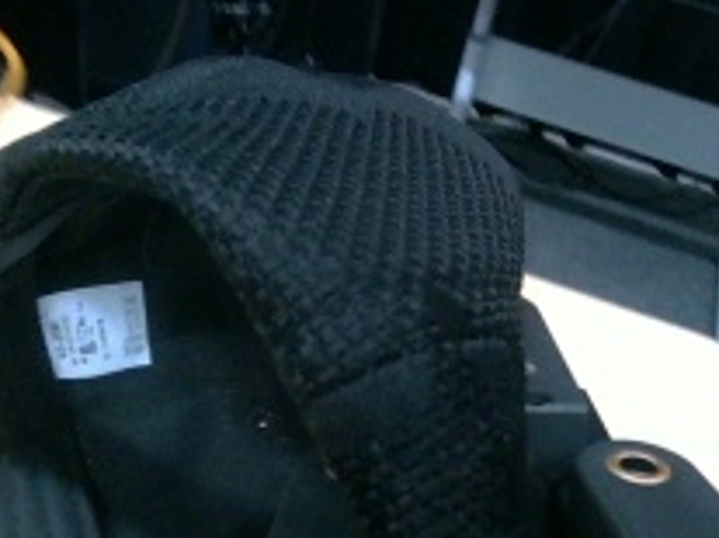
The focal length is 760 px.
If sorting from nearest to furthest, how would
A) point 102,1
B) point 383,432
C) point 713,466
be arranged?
point 383,432
point 713,466
point 102,1

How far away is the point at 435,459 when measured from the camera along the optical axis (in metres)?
0.066

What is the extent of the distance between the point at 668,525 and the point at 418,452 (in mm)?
23

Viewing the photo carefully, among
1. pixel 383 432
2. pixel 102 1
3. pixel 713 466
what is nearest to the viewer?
pixel 383 432

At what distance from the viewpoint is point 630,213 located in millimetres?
2014

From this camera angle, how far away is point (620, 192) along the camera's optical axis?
82.73 inches

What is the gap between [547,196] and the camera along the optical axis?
2031 mm

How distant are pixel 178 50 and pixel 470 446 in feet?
5.553

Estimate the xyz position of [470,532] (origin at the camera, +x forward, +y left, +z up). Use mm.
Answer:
(66, -10, -24)

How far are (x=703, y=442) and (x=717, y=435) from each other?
15 millimetres

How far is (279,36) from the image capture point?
2147mm

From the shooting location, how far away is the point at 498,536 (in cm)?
6.7

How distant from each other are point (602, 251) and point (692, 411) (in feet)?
4.688

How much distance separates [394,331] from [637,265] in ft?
6.143

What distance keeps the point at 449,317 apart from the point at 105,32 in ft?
5.672

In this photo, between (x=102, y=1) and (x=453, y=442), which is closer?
(x=453, y=442)

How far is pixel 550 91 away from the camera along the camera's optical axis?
1.721 metres

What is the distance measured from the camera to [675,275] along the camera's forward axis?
180.6cm

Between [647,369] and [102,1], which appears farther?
[102,1]

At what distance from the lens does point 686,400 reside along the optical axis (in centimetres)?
48.6

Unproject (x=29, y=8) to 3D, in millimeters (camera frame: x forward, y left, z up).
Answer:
(1599, 678, 534)

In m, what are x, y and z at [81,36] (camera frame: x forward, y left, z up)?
(1.623, 0.580, 0.485)
